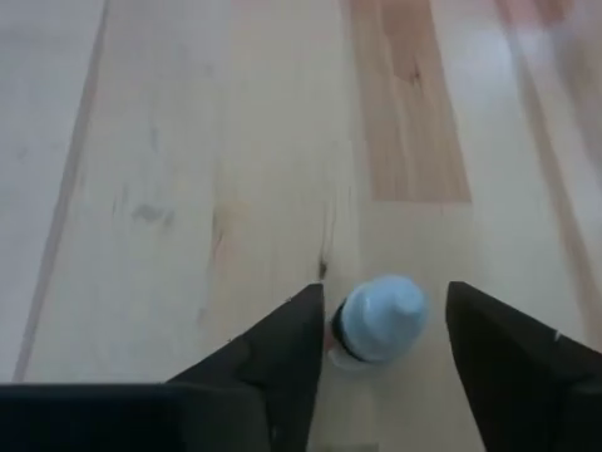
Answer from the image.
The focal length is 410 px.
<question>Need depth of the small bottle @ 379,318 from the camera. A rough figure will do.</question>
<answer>Approximately 10 cm.</answer>
